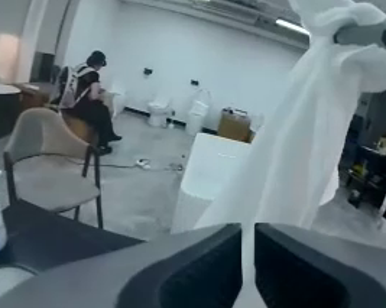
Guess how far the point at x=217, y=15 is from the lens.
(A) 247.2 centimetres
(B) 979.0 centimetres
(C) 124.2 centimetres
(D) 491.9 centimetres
D
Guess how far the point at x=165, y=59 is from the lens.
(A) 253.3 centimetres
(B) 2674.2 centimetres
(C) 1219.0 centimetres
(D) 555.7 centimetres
D
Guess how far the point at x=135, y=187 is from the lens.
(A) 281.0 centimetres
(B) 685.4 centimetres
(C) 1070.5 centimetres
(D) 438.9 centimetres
A
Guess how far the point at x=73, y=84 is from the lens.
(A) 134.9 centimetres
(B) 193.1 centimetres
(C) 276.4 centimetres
C
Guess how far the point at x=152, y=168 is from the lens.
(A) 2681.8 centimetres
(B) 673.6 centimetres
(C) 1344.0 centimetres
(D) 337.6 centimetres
D
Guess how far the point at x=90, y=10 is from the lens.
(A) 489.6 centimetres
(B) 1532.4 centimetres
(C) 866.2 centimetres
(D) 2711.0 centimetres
A
